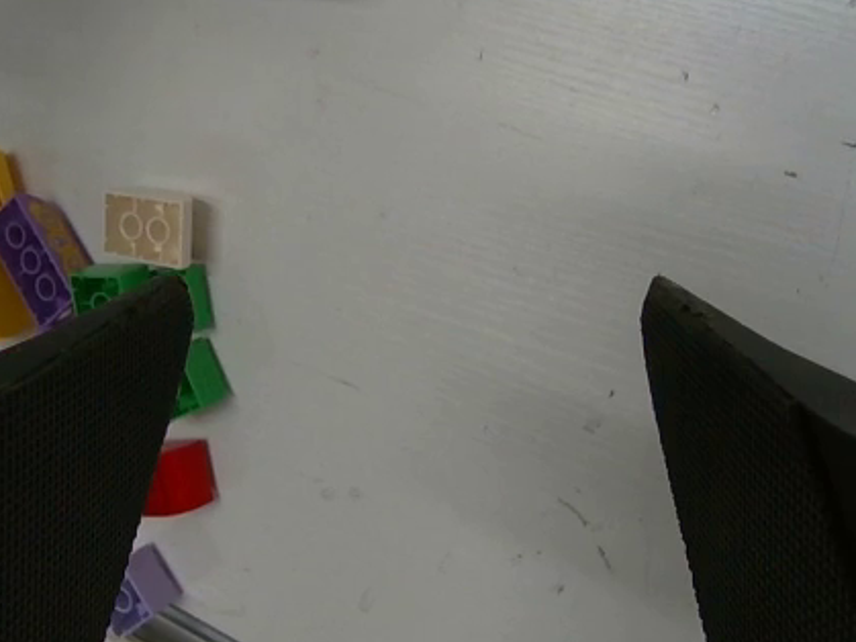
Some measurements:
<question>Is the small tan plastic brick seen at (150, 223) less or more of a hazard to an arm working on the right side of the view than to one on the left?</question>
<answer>Less.</answer>
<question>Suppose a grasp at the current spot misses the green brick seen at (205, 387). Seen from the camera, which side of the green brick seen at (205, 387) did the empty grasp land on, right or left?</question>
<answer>Right.</answer>
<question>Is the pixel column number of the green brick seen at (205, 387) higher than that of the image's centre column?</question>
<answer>No.</answer>
